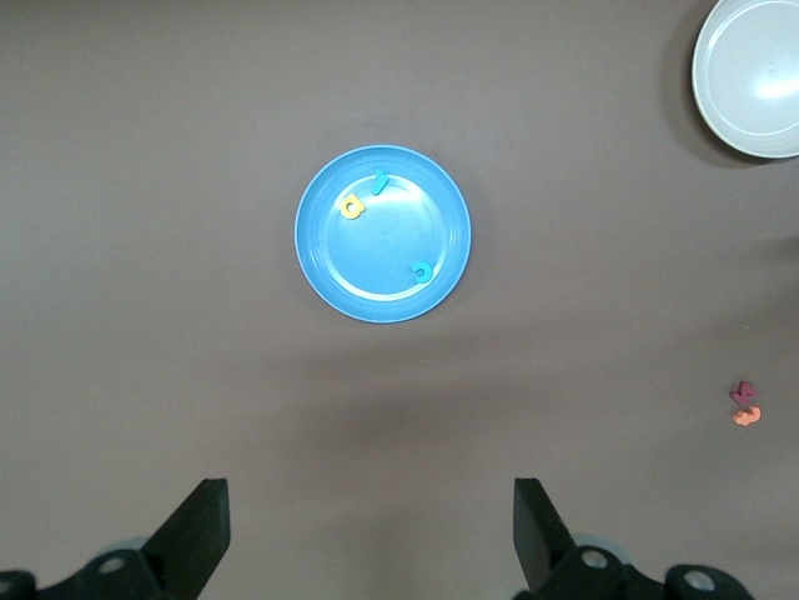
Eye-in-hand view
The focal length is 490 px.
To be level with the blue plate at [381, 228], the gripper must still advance 0.405 m.
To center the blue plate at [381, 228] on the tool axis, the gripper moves 0.016 m left and 0.116 m up.
